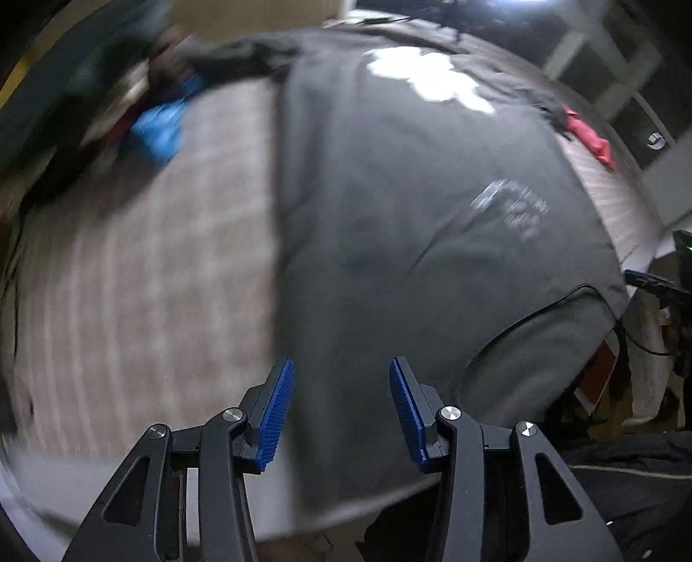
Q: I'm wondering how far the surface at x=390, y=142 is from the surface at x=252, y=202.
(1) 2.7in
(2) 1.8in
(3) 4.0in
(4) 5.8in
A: (4) 5.8in
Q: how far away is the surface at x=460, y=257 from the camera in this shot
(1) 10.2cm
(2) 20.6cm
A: (2) 20.6cm
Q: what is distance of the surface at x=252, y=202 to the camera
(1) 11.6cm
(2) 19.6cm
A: (2) 19.6cm
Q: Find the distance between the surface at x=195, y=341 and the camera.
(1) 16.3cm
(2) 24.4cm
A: (1) 16.3cm
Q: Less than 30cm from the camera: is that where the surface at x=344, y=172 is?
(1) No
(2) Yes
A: (2) Yes
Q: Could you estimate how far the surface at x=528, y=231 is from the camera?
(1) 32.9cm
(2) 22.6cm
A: (2) 22.6cm
